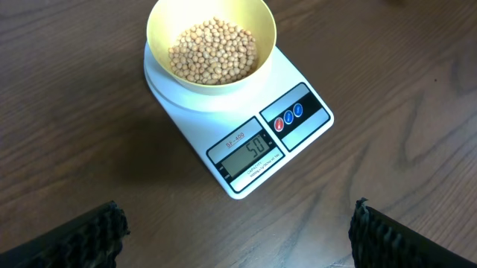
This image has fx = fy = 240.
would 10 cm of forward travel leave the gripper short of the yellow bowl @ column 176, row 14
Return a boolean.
true
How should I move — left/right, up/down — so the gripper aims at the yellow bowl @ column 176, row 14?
Move 6.5 cm left and 7.4 cm up.
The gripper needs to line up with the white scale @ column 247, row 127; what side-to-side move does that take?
Approximately 0.8 cm right.
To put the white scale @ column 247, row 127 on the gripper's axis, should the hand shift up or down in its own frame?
Shift down.
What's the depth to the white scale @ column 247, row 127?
Somewhere near 26.2 cm.
